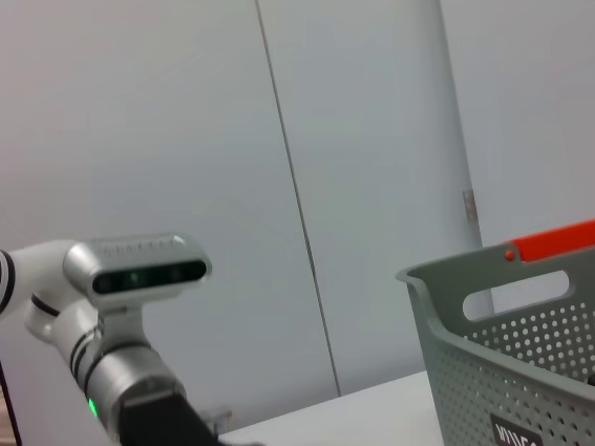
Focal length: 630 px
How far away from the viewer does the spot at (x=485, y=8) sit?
81 centimeters
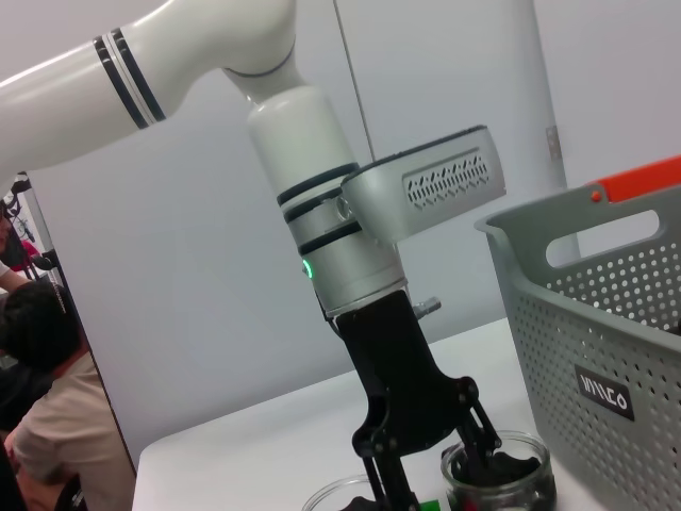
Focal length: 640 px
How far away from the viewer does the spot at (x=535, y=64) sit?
86 centimeters
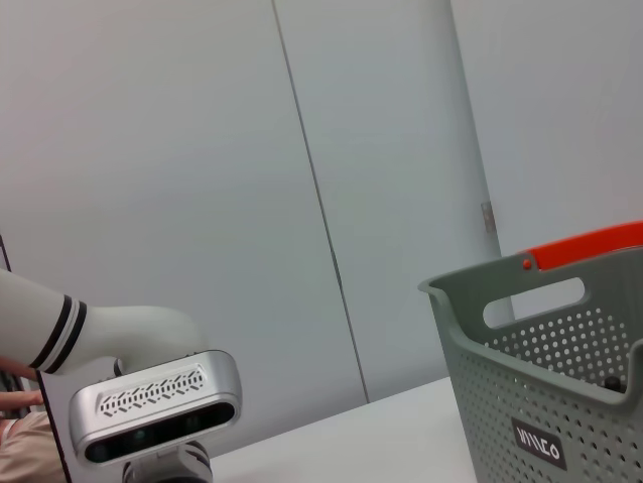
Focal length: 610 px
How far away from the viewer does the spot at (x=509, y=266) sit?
59 centimeters
